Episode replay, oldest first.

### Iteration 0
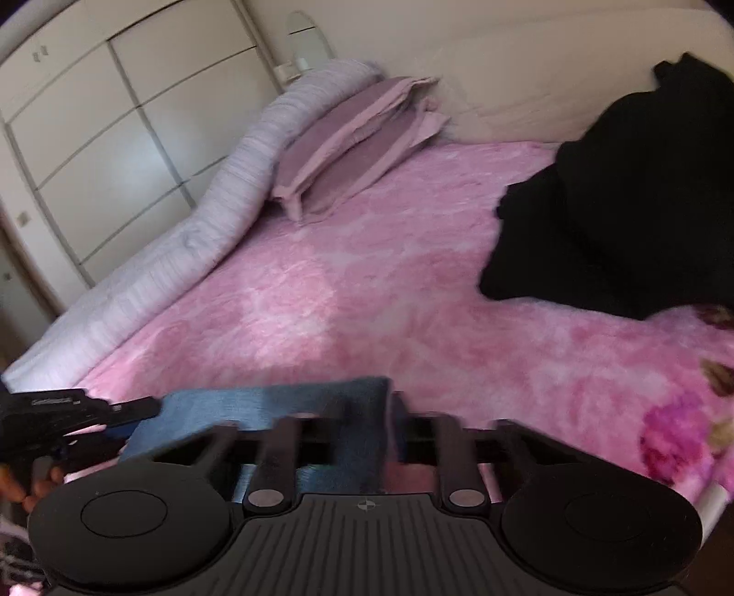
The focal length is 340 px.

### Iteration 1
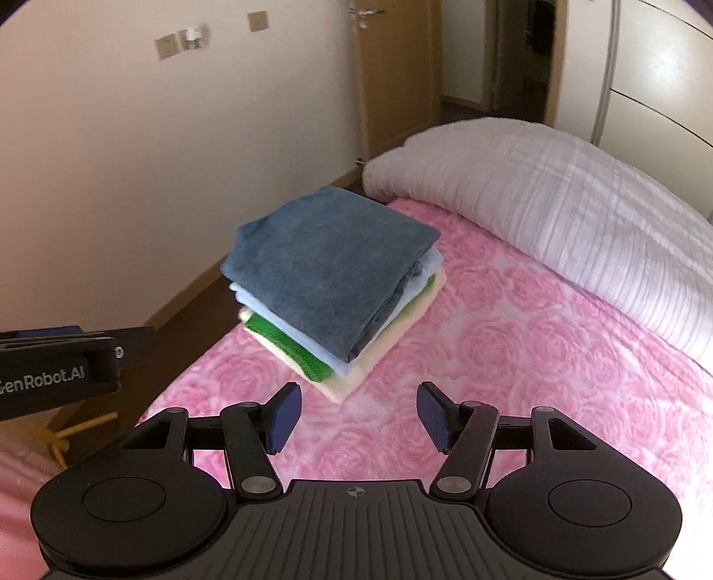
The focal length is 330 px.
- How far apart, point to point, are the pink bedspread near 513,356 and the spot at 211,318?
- 48.2 inches.
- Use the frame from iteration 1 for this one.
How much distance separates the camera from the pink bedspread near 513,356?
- 19.4 inches.
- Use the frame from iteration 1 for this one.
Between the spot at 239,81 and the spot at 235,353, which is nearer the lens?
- The spot at 235,353.
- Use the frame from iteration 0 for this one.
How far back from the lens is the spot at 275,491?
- 2.3 inches.
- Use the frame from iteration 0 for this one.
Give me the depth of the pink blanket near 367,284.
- 16.4 inches.
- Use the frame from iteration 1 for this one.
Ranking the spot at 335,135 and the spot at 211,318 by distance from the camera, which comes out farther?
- The spot at 335,135.
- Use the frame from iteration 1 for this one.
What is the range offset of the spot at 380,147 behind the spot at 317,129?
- 10.2 inches.
